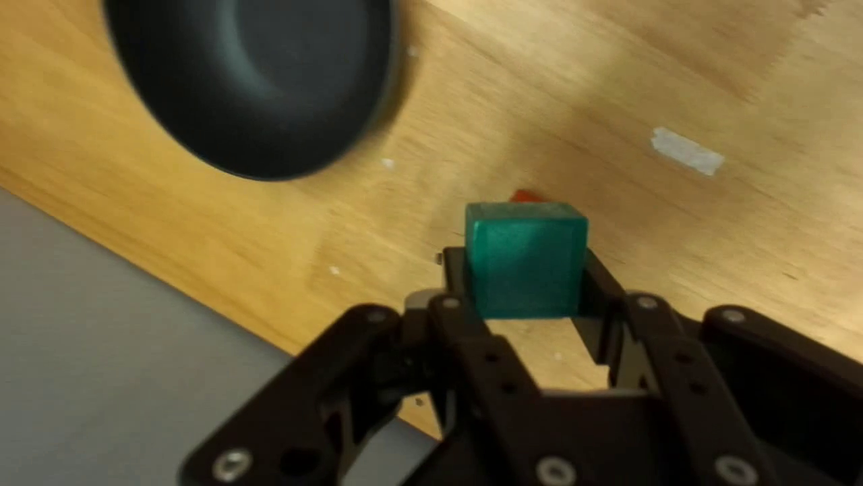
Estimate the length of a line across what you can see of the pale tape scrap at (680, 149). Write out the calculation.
True size ≈ 4.2 cm
Edge pixels: (652, 135), (719, 168)
Size in pixels = √((719 − 652)² + (168 − 135)²) = 75 px
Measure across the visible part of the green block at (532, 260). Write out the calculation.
True size ≈ 3.7 cm
Edge pixels: (466, 260), (586, 260)
Size in pixels = 586 − 466 = 120 px
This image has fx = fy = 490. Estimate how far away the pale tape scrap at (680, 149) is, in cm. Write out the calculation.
Distance = focal length × true size / size in pixels = 490 × 4.2 / 75 = 27.4 cm
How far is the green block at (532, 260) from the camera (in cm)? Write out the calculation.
Distance = focal length × true size / size in pixels = 490 × 3.7 / 120 = 15.1 cm
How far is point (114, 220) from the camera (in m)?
0.41
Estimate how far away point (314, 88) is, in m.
0.32
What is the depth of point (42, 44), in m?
0.37
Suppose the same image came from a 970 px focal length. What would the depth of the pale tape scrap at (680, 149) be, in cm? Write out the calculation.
Distance = focal length × true size / size in pixels = 970 × 4.2 / 75 = 54.3 cm
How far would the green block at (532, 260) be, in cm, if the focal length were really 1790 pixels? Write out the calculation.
Distance = focal length × true size / size in pixels = 1790 × 3.7 / 120 = 55.2 cm
